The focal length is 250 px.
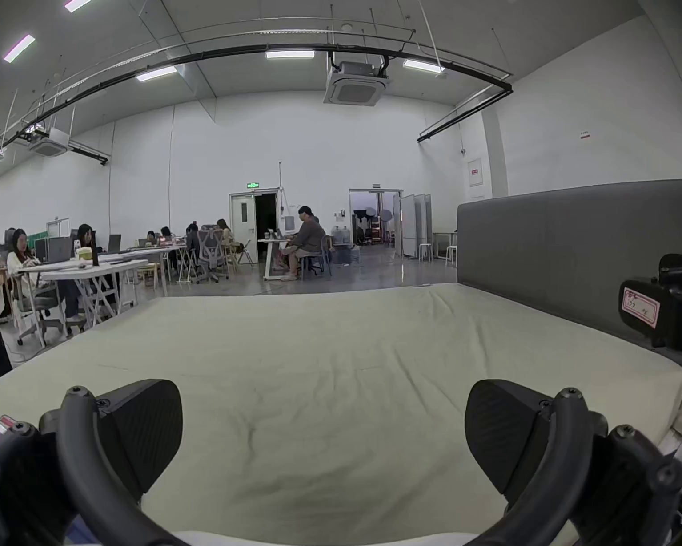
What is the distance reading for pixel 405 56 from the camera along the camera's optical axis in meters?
3.04

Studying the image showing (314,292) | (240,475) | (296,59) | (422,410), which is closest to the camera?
(240,475)

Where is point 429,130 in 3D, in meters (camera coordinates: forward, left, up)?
(7.250, -3.027, 4.667)

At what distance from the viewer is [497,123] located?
20.914 feet

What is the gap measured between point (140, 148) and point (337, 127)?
20.824 ft

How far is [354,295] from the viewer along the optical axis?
4.614 feet

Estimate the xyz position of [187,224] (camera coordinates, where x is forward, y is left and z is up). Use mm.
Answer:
(6357, 4451, 1387)

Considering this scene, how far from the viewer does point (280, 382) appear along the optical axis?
1.863ft

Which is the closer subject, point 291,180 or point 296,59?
point 296,59

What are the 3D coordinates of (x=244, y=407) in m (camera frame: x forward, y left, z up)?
(0.462, 0.198, -0.287)

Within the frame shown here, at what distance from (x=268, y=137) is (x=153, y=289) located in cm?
523.4

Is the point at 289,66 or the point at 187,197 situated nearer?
the point at 289,66

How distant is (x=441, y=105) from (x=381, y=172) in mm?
3704

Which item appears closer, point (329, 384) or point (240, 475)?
point (240, 475)

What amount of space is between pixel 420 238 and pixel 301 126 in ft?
15.61

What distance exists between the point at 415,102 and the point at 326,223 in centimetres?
525.9

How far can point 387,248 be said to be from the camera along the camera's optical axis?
8.36 metres

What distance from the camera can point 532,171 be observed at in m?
5.60

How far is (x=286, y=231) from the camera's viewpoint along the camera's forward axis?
6830mm

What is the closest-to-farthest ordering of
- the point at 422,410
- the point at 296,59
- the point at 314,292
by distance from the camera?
the point at 422,410
the point at 314,292
the point at 296,59

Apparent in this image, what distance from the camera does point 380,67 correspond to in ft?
10.39

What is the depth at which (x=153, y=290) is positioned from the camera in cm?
368.1

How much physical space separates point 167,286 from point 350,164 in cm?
583.9
